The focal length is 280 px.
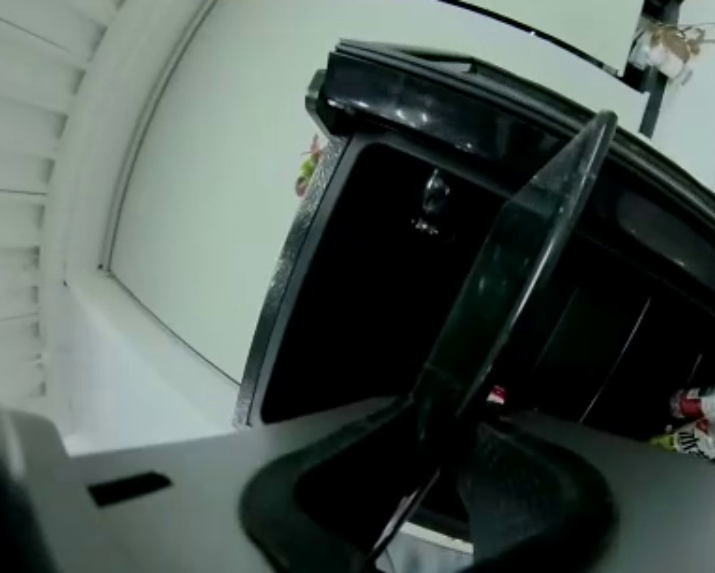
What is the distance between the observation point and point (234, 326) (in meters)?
1.147

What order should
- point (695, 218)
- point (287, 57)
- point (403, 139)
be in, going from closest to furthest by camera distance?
point (695, 218) < point (403, 139) < point (287, 57)

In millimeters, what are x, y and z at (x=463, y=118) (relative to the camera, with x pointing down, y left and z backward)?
(-111, -64, -157)

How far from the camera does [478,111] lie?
148 mm

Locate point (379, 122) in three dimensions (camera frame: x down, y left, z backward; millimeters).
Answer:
(-133, -12, -211)

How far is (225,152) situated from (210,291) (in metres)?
0.552

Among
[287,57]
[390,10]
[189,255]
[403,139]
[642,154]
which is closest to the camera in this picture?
[403,139]

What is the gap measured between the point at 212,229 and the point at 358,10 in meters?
1.028

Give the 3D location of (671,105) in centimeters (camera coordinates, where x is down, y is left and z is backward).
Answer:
(-65.0, -105.8, -47.1)

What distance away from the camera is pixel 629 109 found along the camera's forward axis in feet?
1.795

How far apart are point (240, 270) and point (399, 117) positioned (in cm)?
103.2

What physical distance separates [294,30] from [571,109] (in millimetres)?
1148

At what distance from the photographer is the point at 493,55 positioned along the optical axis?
2.262 feet

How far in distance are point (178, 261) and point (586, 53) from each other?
1.812 m

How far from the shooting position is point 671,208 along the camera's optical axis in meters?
0.108

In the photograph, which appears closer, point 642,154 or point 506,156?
point 506,156

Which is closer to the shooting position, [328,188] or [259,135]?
[328,188]

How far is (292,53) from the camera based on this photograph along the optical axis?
0.933 metres

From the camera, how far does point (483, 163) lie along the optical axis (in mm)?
180

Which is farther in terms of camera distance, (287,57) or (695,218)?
(287,57)

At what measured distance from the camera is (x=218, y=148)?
3.552 feet

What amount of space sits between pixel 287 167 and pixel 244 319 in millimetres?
588

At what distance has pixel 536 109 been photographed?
0.425ft
